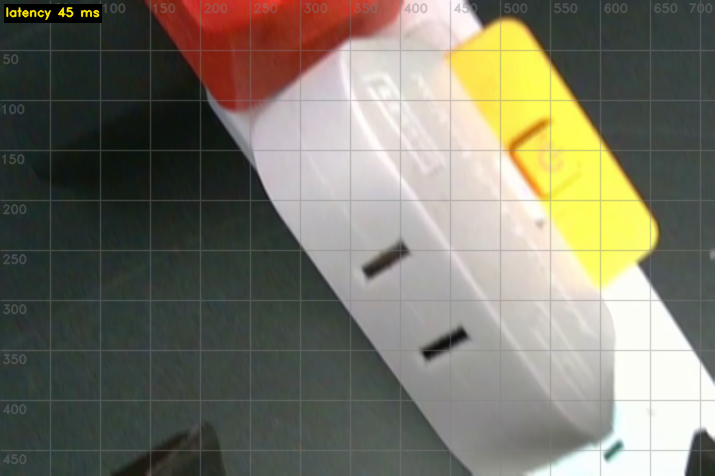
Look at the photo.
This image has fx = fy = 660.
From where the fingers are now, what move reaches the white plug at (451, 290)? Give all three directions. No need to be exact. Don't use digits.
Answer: Left by one millimetre; up by thirty millimetres; back by zero millimetres.
